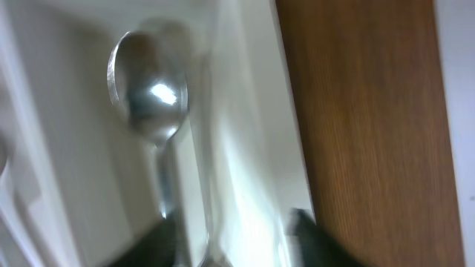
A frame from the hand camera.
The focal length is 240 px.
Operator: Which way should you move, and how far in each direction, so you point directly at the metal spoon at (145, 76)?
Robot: Left 2.0 inches; up 1.7 inches
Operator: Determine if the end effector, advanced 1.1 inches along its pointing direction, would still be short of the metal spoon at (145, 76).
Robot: Yep
